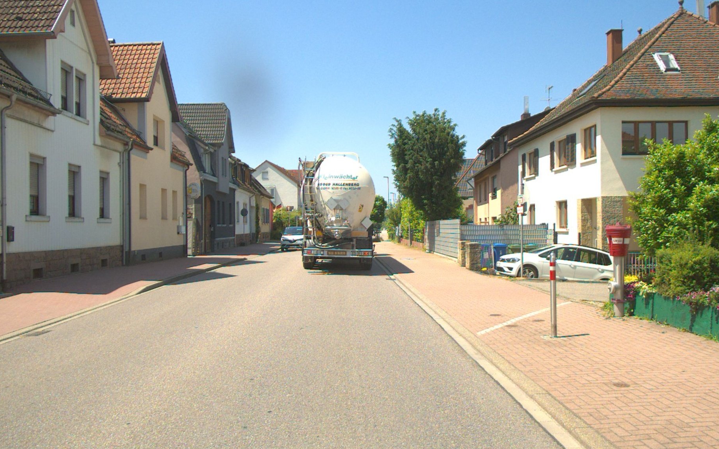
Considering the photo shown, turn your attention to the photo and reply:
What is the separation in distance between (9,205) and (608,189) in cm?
2027

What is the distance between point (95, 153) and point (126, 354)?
49.1ft

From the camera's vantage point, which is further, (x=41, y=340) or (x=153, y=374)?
(x=41, y=340)

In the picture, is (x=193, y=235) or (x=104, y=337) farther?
(x=193, y=235)

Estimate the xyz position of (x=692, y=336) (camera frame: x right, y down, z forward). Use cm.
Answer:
(429, 137, 813)

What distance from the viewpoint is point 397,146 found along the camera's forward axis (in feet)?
114

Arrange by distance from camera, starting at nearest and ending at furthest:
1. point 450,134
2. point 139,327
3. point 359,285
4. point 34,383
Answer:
point 34,383 < point 139,327 < point 359,285 < point 450,134

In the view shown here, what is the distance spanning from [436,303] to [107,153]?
575 inches

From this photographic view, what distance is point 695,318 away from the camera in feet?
27.5

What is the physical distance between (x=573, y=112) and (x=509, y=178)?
15.6 meters

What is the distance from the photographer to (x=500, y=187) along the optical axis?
41.9m

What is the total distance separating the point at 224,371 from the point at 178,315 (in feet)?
16.1

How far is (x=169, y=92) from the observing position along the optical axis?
29.6 metres

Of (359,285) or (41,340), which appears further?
(359,285)

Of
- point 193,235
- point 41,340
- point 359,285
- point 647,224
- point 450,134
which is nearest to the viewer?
point 41,340

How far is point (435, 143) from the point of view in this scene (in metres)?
33.2

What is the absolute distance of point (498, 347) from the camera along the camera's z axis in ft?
26.1

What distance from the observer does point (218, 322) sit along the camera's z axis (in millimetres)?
10263

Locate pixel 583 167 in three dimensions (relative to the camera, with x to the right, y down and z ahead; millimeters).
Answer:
(9330, -2247, 26336)

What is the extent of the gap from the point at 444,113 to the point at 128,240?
692 inches

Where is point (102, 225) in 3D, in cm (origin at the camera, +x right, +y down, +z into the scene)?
(-880, 5, 2176)

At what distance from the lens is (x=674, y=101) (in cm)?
2413

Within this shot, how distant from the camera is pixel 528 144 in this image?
3445 centimetres
